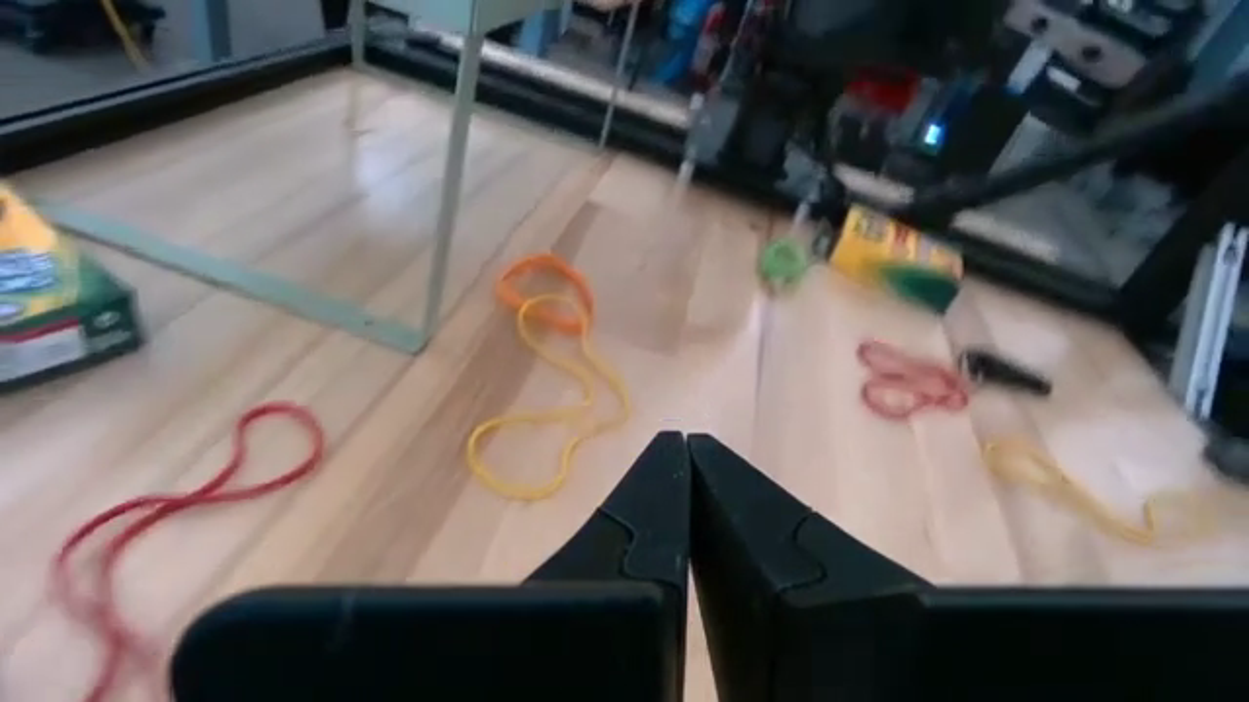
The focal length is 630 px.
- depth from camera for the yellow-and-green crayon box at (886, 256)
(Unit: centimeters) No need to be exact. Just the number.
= 48
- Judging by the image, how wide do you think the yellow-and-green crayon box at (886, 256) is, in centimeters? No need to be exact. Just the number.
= 9
